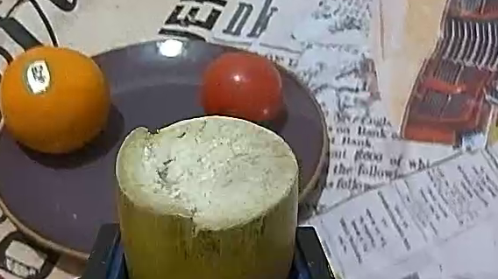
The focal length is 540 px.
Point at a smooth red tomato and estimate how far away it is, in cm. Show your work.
Location: (240, 87)
Opposite edges: (202, 79), (281, 92)
Size in pixels = √((281 − 202)² + (92 − 79)²) = 80 px
Physical size ≈ 4.6 cm
Distance = focal length × physical size ÷ size in pixels = 540 × 4.6 ÷ 80 = 31.1 cm
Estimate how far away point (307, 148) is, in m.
0.29
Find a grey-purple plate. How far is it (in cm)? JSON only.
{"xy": [60, 201], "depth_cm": 28.8}
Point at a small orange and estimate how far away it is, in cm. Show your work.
Location: (54, 98)
Opposite edges: (54, 47), (54, 153)
Size in pixels = 153 − 47 = 106 px
Physical size ≈ 6.0 cm
Distance = focal length × physical size ÷ size in pixels = 540 × 6.0 ÷ 106 = 30.6 cm
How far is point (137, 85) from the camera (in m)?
0.36
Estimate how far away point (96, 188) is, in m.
0.30
